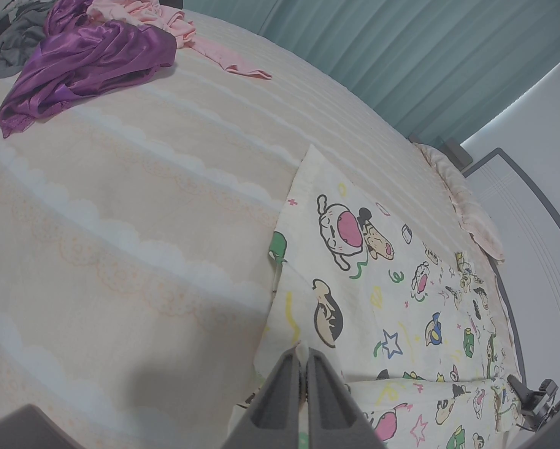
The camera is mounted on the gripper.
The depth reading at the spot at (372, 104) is 45.7 inches.
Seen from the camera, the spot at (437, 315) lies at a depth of 6.7 inches.
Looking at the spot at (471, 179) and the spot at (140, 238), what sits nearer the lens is the spot at (140, 238).
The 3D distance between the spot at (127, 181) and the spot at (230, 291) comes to 3.9 inches.
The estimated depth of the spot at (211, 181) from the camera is 5.7 inches.
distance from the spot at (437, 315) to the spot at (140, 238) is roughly 11.4 inches
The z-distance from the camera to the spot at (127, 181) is 4.4 inches.
